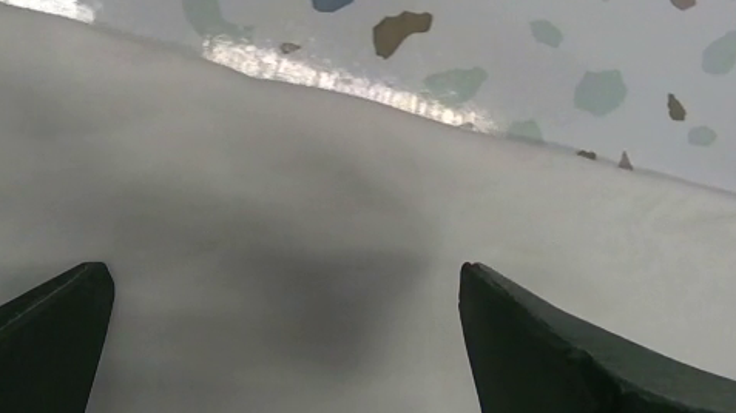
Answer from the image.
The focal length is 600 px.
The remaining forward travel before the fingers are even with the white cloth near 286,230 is 0.7 inches.
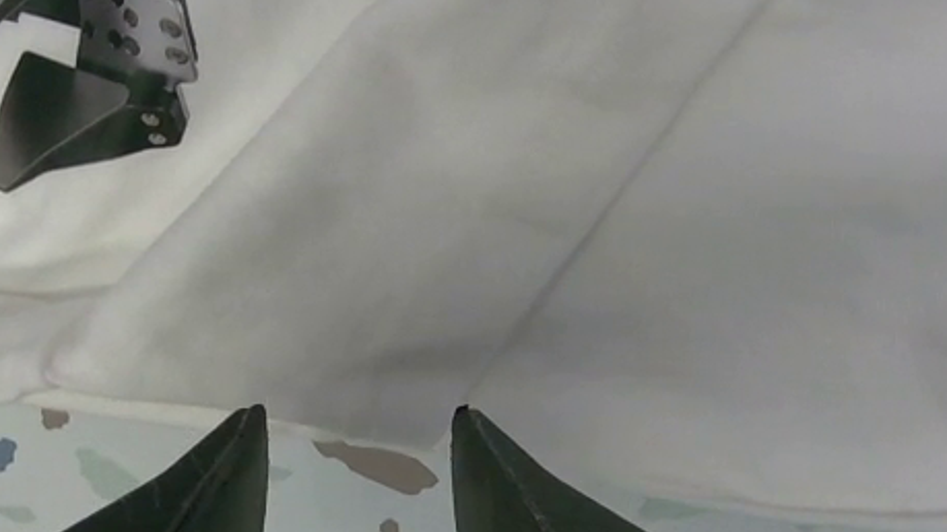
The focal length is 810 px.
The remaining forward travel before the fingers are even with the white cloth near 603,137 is 1.5 inches.
